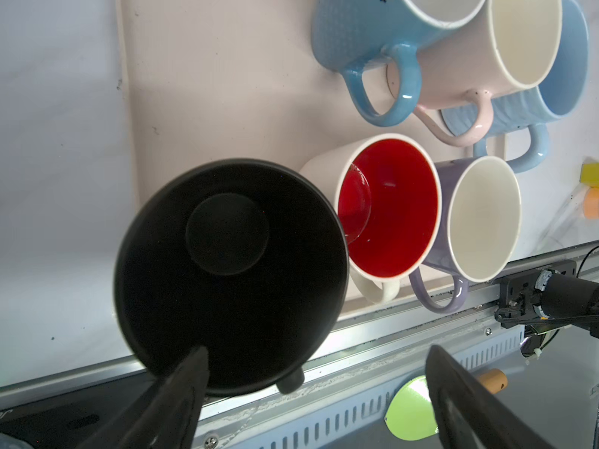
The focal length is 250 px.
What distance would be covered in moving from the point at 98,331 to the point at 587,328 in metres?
0.530

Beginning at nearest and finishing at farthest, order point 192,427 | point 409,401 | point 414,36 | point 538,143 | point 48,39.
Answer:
point 192,427, point 414,36, point 48,39, point 538,143, point 409,401

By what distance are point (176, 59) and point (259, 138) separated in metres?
0.069

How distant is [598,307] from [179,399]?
1.538 ft

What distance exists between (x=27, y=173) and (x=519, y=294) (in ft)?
1.702

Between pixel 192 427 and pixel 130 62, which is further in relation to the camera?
pixel 130 62

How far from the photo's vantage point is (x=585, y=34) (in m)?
0.199

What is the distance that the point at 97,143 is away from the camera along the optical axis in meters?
0.165

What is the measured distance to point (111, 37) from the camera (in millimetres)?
161

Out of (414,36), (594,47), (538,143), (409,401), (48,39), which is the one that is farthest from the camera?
(594,47)

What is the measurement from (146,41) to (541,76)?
0.262m

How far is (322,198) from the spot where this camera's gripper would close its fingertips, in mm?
60

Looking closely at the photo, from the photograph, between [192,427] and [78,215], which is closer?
[192,427]

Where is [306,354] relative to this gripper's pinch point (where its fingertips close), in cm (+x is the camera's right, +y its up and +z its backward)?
(-0.3, -0.2, -1.1)

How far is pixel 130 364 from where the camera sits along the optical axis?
7.36 inches

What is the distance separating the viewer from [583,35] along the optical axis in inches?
7.87

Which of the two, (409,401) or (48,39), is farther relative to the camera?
(409,401)

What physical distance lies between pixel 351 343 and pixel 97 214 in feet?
0.764

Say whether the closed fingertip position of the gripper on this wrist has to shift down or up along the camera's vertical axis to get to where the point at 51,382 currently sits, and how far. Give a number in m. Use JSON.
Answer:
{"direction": "down", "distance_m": 0.044}

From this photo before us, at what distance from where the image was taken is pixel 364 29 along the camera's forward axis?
0.140 metres

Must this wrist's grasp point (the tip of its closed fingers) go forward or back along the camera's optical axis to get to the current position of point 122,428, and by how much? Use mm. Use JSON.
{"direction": "back", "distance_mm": 31}

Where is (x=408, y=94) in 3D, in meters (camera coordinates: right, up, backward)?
(0.063, 0.070, -0.139)

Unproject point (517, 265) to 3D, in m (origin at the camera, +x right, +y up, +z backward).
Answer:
(0.321, -0.057, -0.349)

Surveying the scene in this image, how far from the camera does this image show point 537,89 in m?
0.183

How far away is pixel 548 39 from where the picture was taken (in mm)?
162

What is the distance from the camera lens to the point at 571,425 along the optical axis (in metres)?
0.473

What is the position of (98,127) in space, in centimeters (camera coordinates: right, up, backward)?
(-12.4, 5.6, -16.4)
